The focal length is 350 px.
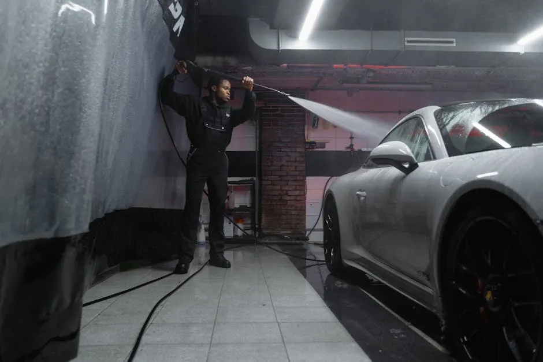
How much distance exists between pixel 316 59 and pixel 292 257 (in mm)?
2845

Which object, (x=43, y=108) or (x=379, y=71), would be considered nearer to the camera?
(x=43, y=108)

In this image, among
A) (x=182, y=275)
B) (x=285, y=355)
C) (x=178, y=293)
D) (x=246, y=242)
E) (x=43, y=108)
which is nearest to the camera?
(x=43, y=108)

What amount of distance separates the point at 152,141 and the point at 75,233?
5.70 ft

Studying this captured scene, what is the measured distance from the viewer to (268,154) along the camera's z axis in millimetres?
6426

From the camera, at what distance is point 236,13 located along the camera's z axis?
16.5ft

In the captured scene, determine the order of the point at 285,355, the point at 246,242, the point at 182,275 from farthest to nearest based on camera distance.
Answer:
the point at 246,242
the point at 182,275
the point at 285,355

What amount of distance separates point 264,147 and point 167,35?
12.0 feet

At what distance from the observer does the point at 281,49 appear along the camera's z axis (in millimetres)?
4797

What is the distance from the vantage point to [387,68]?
5488 mm

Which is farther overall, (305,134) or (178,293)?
(305,134)

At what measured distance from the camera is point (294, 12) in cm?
430

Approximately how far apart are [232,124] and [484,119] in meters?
2.47

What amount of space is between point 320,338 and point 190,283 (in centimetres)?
149

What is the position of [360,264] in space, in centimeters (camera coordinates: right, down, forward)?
(66, 62, 260)

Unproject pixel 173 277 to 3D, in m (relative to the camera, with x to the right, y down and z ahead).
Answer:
(-0.89, 0.88, 3.17)

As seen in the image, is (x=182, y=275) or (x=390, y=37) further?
(x=390, y=37)

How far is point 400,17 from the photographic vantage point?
4727 millimetres

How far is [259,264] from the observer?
3.91 m

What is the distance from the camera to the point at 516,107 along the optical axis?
1841 mm

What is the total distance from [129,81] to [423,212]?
70.3 inches

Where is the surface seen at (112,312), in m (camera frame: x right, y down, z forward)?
(-0.99, 0.82, 2.17)

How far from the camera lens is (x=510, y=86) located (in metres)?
6.41
